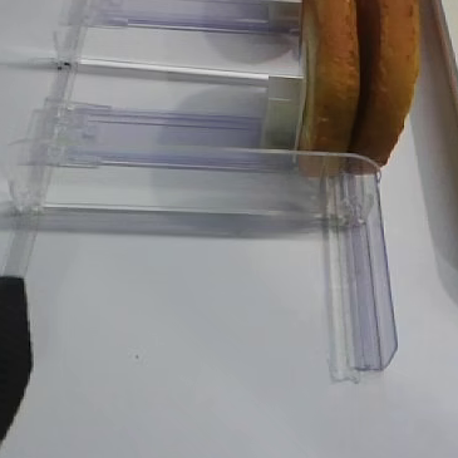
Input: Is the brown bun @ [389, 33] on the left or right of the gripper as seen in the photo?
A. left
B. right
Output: B. right
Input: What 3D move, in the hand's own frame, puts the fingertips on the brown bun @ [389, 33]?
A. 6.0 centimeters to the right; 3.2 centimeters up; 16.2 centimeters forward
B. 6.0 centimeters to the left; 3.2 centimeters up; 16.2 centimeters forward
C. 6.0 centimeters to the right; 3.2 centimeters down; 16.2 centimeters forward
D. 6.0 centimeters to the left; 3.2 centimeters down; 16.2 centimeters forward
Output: A. 6.0 centimeters to the right; 3.2 centimeters up; 16.2 centimeters forward
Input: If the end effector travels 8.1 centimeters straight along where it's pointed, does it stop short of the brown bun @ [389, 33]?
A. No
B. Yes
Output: B. Yes
